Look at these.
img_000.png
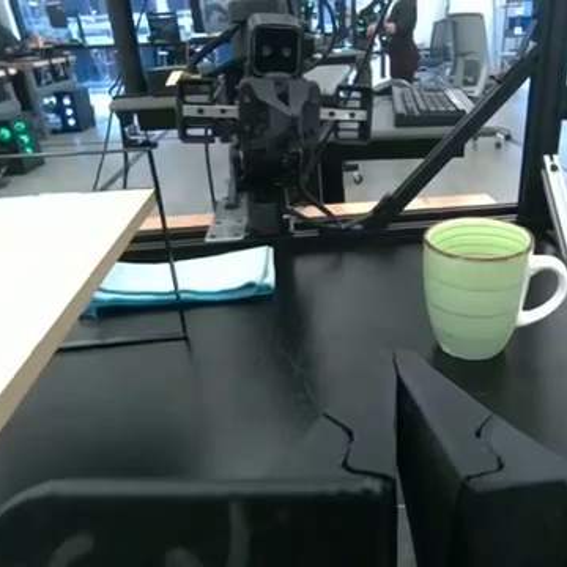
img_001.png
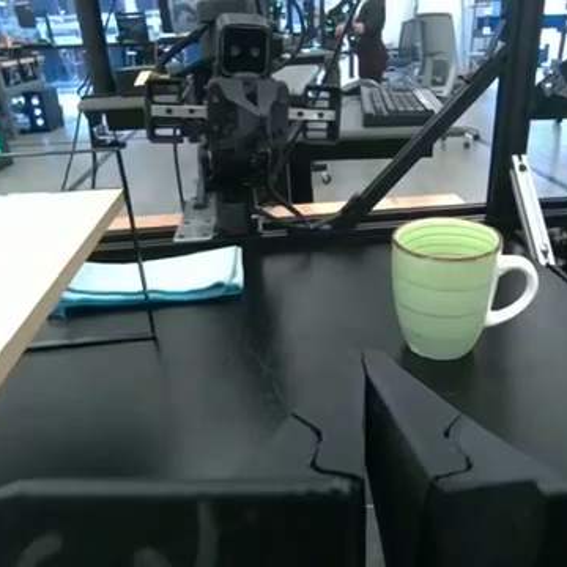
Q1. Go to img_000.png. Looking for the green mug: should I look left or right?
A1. right

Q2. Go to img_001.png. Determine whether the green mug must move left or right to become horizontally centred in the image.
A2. left

